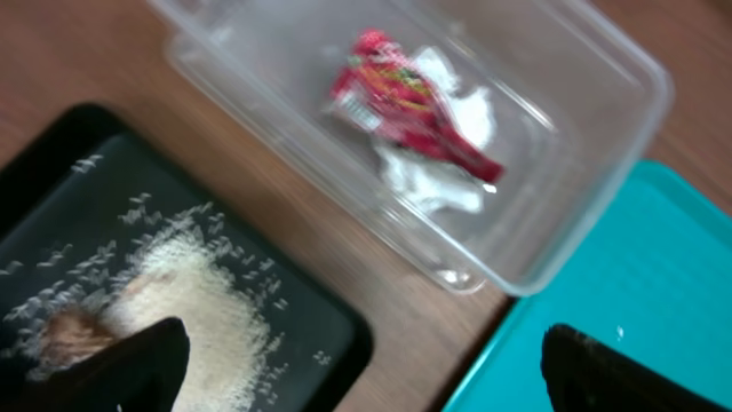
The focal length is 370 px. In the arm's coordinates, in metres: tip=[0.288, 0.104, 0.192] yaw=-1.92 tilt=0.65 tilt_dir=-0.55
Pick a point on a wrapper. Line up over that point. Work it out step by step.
Wrapper: pixel (407, 97)
Spot straight below the gripper: (327, 296)
Error right in the picture ≈ 0.047 m
Error up in the picture ≈ 0.134 m
Picture right, in the arm's axes = (cos(yaw), sin(yaw)) = (cos(-1.92), sin(-1.92)) = (-0.342, -0.940)
Picture up, in the arm's axes = (-sin(yaw), cos(yaw)) = (0.940, -0.342)
Move = error right * picture right + error up * picture up = 0.047 * (-0.342, -0.940) + 0.134 * (0.940, -0.342) = (0.110, -0.090) m
Target = tip + move = (0.288, 0.104) + (0.110, -0.090) = (0.398, 0.014) m
Length of the move = sqrt(0.110^2 + (-0.090)^2) = 0.142 m
Lined up to begin with (within 0.02 m)? 0.142 >= 0.02, so no
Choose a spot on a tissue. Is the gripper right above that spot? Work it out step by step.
Tissue: pixel (440, 182)
Spot straight below the gripper: (327, 296)
Error right in the picture ≈ 0.077 m
Error up in the picture ≈ 0.082 m
Picture right, in the arm's axes = (cos(yaw), sin(yaw)) = (cos(-1.92), sin(-1.92)) = (-0.342, -0.940)
Picture up, in the arm's axes = (-sin(yaw), cos(yaw)) = (0.940, -0.342)
Move = error right * picture right + error up * picture up = 0.077 * (-0.342, -0.940) + 0.082 * (0.940, -0.342) = (0.051, -0.100) m
Target = tip + move = (0.288, 0.104) + (0.051, -0.100) = (0.339, 0.004) m
Length of the move = sqrt(0.051^2 + (-0.100)^2) = 0.112 m
Lined up (within 0.02 m)? 0.112 >= 0.02, so no
